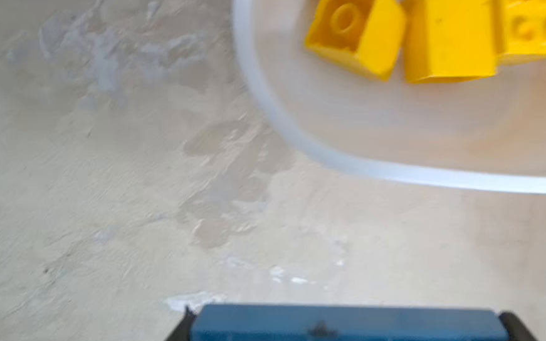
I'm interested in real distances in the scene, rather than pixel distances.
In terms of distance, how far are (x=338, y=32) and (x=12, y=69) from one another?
5.29 inches

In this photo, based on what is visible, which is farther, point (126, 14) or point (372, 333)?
point (126, 14)

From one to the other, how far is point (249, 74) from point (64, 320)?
5.15 inches

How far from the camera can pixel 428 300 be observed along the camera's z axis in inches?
8.12

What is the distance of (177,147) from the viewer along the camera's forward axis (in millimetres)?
195

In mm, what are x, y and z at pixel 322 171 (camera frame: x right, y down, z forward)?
(24, -1, 198)

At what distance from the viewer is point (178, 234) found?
19.9 centimetres

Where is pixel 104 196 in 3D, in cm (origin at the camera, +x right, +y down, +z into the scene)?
(-6.8, 0.8, 19.6)

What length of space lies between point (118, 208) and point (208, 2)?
0.300ft

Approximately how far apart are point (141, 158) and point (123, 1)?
64 mm

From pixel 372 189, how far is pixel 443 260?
49 mm

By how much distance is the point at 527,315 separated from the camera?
0.686 feet

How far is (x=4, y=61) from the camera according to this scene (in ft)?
0.62

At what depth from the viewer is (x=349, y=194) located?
0.20 m

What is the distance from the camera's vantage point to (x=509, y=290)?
0.21 metres

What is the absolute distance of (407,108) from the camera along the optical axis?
0.638 ft

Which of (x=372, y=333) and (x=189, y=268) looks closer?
(x=372, y=333)

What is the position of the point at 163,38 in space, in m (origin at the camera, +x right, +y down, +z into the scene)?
(-0.047, -0.056, 0.191)

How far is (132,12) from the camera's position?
0.622ft

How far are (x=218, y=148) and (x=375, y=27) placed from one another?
0.09 metres

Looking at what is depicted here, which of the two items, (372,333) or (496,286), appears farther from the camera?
(496,286)
